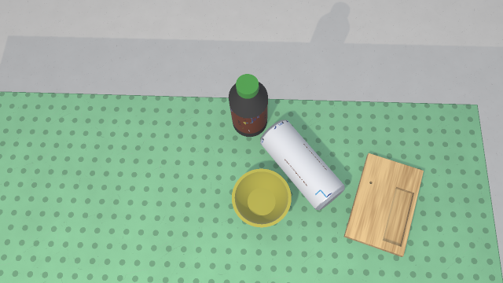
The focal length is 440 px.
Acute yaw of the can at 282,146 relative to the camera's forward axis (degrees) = 34
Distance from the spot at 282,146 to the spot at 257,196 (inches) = 3.3
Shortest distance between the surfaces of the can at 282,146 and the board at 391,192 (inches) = 0.9
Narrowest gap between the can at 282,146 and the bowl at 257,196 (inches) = 0.4
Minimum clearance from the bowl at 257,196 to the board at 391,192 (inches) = 3.5
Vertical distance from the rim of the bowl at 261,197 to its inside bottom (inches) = 1.1
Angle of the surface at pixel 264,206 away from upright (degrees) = 90
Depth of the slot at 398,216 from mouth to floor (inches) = 0.3
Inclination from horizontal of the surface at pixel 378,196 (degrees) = 0
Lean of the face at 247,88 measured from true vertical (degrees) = 90
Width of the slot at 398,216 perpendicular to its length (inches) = 1.0
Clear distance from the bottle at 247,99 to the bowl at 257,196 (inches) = 2.5
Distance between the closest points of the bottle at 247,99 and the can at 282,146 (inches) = 0.6
